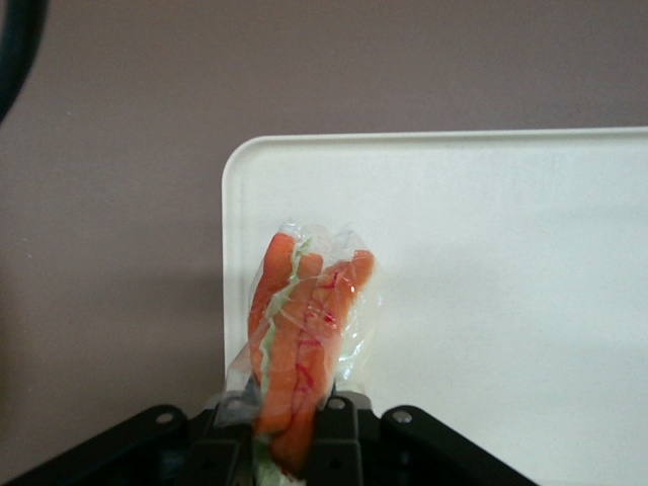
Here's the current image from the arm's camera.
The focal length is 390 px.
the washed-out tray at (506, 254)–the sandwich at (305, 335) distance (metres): 0.196
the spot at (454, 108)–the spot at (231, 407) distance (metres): 0.246
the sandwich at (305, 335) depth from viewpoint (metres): 0.135
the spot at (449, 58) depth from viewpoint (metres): 0.273
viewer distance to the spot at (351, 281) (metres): 0.172
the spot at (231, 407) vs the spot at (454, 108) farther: spot at (454, 108)
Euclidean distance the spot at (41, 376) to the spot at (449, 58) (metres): 0.411
